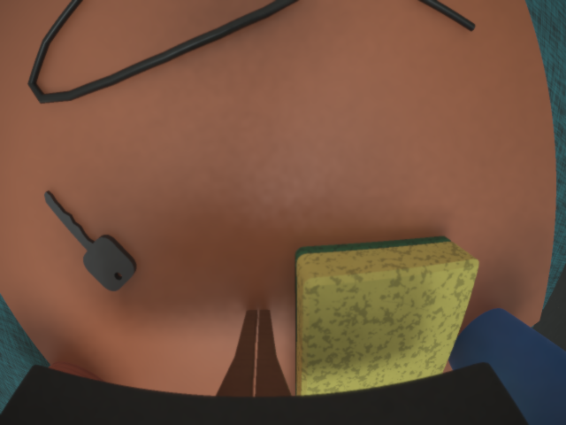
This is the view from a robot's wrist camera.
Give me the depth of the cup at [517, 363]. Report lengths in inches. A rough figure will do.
About 4in from the camera.

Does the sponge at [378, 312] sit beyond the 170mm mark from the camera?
Nope

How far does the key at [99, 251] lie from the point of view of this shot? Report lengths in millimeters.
Estimated at 111mm.

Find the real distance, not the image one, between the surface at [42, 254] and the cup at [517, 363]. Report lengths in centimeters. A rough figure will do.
~24cm

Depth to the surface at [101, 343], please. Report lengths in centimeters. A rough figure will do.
13cm from the camera.

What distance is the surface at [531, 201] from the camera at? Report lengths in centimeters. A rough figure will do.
The depth is 12cm.

